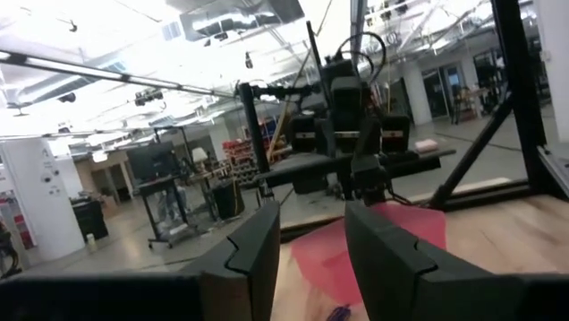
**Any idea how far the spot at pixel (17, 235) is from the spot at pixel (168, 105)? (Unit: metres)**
2.7m

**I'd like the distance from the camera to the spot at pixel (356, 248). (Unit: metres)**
0.1m

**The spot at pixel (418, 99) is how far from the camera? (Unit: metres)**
4.4m

